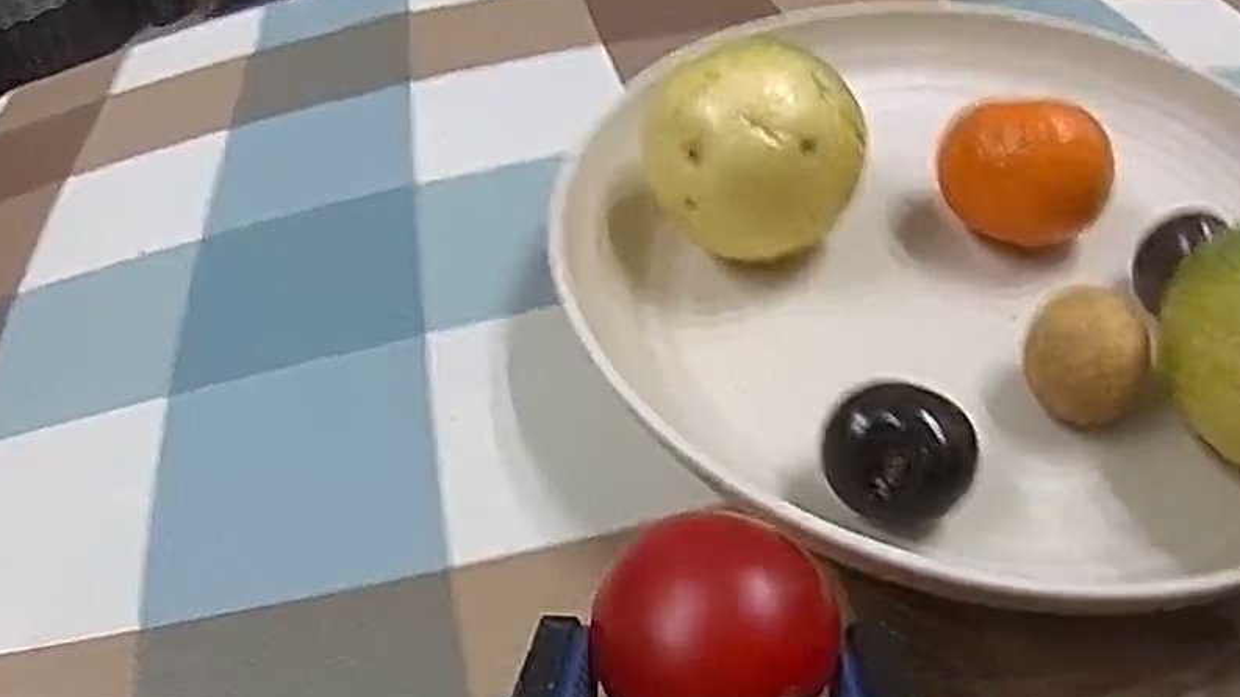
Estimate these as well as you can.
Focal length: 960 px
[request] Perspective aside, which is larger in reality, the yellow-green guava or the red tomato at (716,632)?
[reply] yellow-green guava
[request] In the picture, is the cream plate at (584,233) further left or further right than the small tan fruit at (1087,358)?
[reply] left
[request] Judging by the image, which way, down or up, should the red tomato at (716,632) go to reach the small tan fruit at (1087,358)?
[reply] up
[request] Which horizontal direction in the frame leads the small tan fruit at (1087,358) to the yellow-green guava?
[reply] left
